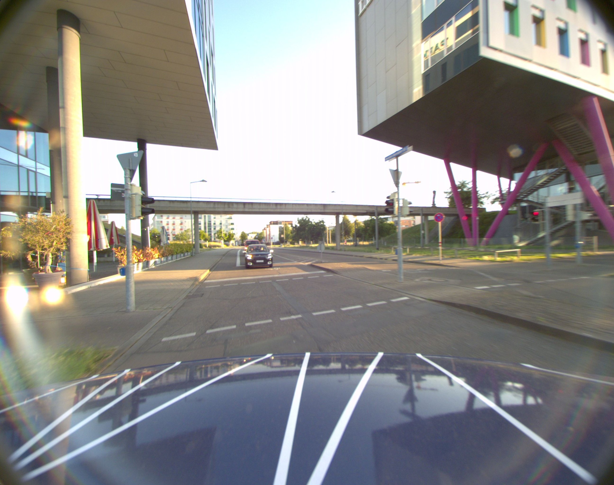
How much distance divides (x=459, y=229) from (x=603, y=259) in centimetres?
3036

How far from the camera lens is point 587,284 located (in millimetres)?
6861

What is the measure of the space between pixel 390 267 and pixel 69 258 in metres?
14.5

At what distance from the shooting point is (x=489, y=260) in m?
14.1

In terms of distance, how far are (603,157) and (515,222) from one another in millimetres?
19190

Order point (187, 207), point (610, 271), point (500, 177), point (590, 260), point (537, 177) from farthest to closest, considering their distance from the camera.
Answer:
point (500, 177), point (537, 177), point (187, 207), point (590, 260), point (610, 271)

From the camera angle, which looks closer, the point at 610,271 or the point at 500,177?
the point at 610,271

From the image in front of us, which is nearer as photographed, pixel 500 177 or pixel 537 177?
pixel 537 177

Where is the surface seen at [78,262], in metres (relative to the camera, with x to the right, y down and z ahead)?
(-8.99, 0.70, 8.42)

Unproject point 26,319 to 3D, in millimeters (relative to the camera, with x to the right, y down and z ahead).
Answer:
(-6611, 1748, 5055)

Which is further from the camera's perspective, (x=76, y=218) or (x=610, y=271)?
(x=610, y=271)

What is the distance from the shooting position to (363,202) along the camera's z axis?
34746mm

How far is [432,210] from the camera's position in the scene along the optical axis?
3882cm

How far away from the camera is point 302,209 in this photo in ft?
103

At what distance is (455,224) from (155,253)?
1981 inches

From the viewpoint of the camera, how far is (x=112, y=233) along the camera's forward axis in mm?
20380

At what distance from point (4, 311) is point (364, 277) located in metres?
10.7

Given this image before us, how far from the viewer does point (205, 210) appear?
90.6 ft

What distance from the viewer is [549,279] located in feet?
25.9

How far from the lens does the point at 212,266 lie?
15245 millimetres

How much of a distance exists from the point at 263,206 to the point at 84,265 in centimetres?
2225

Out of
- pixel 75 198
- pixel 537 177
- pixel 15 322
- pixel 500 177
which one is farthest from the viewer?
pixel 500 177

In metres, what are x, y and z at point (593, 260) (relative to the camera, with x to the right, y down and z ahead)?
(16.96, 0.95, 12.79)
